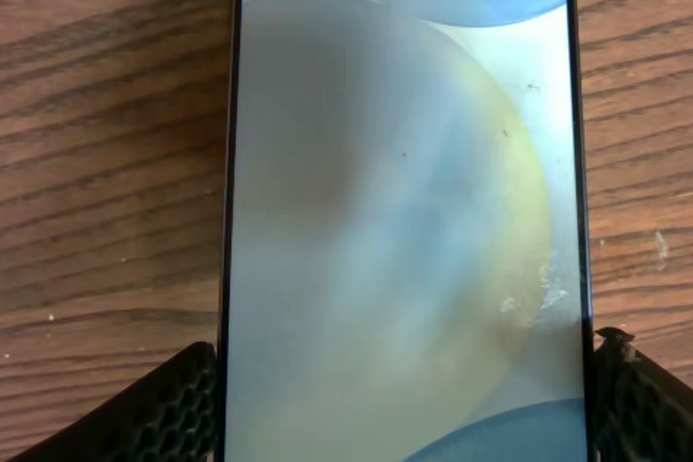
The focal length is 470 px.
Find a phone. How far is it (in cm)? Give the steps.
Pixel: (405, 343)
Opposite edges: (226, 201), (583, 201)
Size in the image = 583 - 226 = 357 px
Physical size: about 7.3 cm
Depth = focal length * physical size / size in the image = 470 * 7.3 / 357 = 9.6 cm
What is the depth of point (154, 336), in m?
0.145
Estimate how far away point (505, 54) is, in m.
0.100
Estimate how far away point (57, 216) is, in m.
0.127
